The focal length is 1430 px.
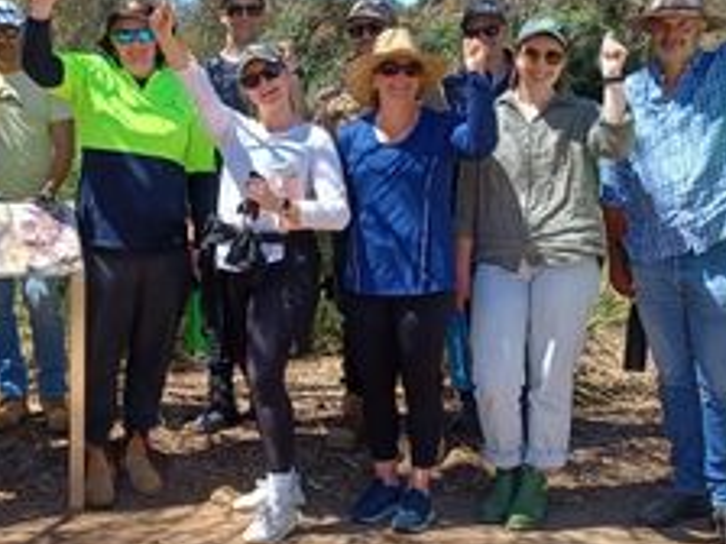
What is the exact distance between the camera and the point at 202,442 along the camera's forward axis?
6463mm

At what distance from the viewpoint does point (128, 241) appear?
17.7 ft

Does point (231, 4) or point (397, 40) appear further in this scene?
point (231, 4)

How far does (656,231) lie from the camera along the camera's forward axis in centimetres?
542

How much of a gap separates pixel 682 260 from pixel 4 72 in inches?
105

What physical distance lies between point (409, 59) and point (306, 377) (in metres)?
3.26

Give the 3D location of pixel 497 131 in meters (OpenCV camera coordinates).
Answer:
(0.48, -0.52, 5.32)

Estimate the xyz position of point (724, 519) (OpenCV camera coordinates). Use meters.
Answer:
(1.31, 0.90, 5.53)

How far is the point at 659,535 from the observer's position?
5.66m

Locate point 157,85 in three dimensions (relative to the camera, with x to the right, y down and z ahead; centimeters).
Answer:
(-80, -73, 551)

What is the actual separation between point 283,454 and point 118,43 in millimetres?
1703

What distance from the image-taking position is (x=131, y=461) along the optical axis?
5.85 meters

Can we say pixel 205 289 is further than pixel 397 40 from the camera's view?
Yes

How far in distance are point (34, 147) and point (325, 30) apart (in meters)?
7.98

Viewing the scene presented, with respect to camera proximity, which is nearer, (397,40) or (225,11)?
(397,40)

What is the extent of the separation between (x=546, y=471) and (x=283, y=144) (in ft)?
5.35

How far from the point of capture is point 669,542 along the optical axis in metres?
5.59

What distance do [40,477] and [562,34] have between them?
9.17ft

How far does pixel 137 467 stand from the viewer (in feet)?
19.1

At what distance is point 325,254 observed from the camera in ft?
22.9

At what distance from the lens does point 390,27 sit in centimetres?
562
